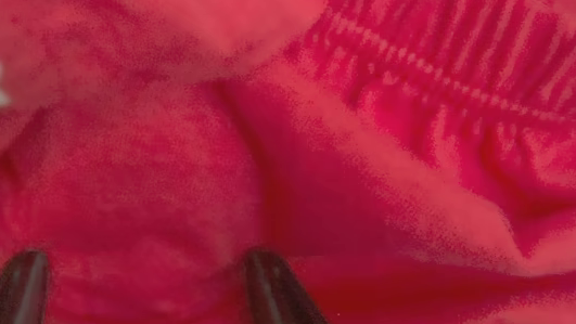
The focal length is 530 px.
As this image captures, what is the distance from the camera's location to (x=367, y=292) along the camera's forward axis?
0.325 feet

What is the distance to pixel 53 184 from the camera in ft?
0.263

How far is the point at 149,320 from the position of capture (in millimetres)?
91

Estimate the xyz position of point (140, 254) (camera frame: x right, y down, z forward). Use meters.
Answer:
(-0.025, 0.016, 0.088)

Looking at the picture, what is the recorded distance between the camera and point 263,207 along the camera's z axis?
0.093 m

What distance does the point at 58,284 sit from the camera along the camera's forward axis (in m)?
0.086

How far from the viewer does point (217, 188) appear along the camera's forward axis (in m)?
0.087

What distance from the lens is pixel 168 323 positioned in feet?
0.302

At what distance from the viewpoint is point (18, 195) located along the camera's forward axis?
3.20 inches

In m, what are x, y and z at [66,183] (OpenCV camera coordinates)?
(-0.035, 0.003, 0.080)

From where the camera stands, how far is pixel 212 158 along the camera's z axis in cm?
8.5

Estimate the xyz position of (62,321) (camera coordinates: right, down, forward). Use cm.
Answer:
(-4.0, 2.8, 8.7)
